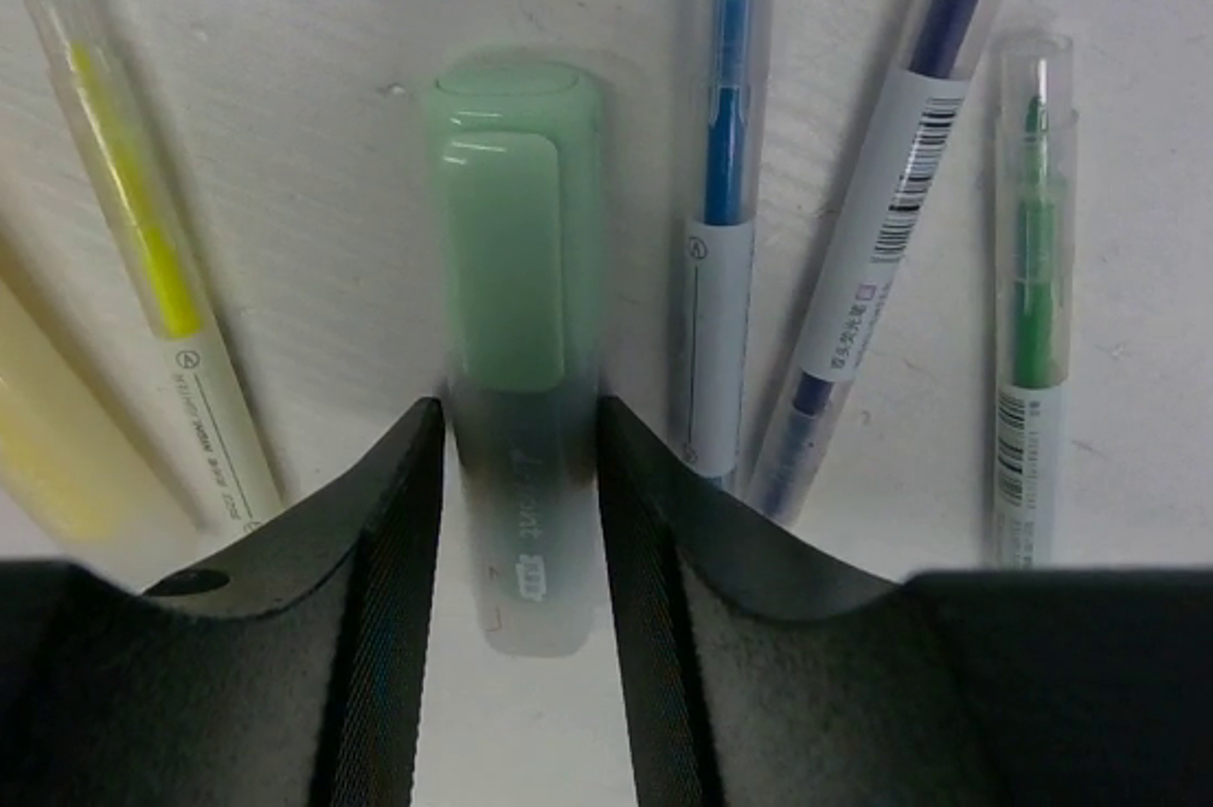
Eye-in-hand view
Wider than 1cm? I mean the pale green marker near <514, 126>.
yes
Which one's nearer, the slim yellow pen near <227, 468> or the pale green marker near <514, 126>? Use a full sentence.
The nearer to the camera, of the slim yellow pen near <227, 468> and the pale green marker near <514, 126>, is the pale green marker.
